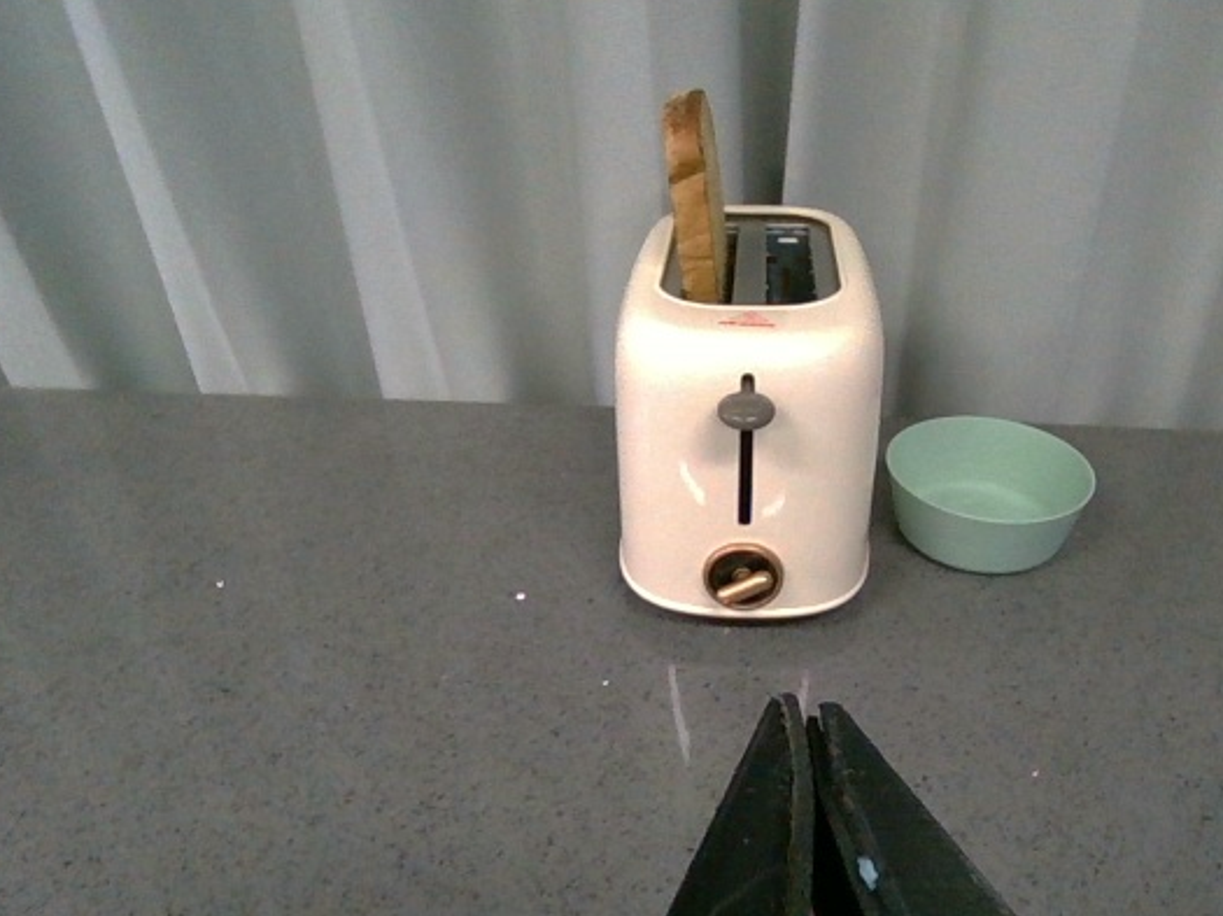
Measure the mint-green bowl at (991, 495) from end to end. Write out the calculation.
Actual size ~ 11.4 cm
Endpoints: (893, 495), (1091, 495)
Apparent size = 1091 - 893 = 198 px
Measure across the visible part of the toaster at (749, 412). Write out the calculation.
Actual size ~ 12.2 cm
Endpoints: (616, 412), (877, 412)
Apparent size = 877 - 616 = 261 px
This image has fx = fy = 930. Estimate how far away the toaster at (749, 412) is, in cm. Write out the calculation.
Depth = focal length * actual size / apparent size = 930 * 12.2 / 261 = 43.5 cm
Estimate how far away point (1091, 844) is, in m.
0.38
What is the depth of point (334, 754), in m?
0.42
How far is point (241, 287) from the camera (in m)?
0.67
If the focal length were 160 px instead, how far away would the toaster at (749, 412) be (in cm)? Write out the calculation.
Depth = focal length * actual size / apparent size = 160 * 12.2 / 261 = 7.5 cm
